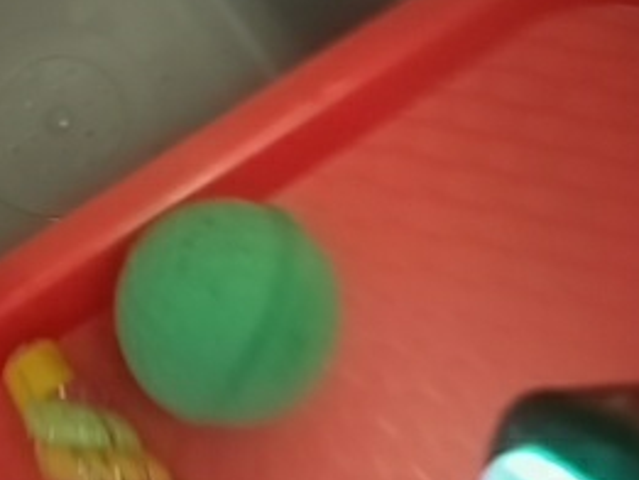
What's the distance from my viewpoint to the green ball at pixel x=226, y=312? 13.5 cm
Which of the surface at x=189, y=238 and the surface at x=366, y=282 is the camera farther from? the surface at x=366, y=282
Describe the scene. A green ball rests against the raised edge of a red tray, with a yellow, green and orange twisted-looking object at the lower left. A grey surface lies beyond the tray, and a dark object with a bright teal glow shows at the lower right. The image is somewhat blurry.
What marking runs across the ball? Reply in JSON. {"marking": "darker seam-like line"}
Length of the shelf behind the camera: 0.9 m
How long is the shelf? The shelf is 0.9 m long.
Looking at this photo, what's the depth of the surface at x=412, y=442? 16.8 cm
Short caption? Green ball in a red tray
